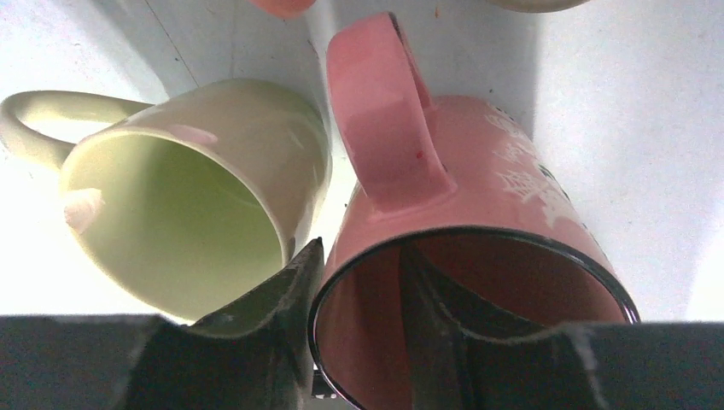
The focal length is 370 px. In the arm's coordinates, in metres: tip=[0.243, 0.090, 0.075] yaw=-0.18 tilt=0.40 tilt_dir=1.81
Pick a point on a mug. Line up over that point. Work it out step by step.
Mug: pixel (197, 181)
Going straight down, the gripper lands at: (361, 246)
Gap right in the image: about -0.098 m
Gap up in the image: about 0.001 m
Image right, in the arm's axes = (cos(yaw), sin(yaw)) = (cos(-0.18), sin(-0.18)) = (0.984, -0.179)
Image up, in the arm's axes = (-sin(yaw), cos(yaw)) = (0.179, 0.984)
Move = gap right * image right + gap up * image up = -0.098 * (0.984, -0.179) + 0.001 * (0.179, 0.984) = (-0.096, 0.019) m
Goal = tip + move = (0.243, 0.090) + (-0.096, 0.019) = (0.147, 0.109) m
Length of the move = sqrt((-0.096)^2 + 0.019^2) = 0.098 m
Already lined up (within 0.02 m)? 0.098 >= 0.02, so no
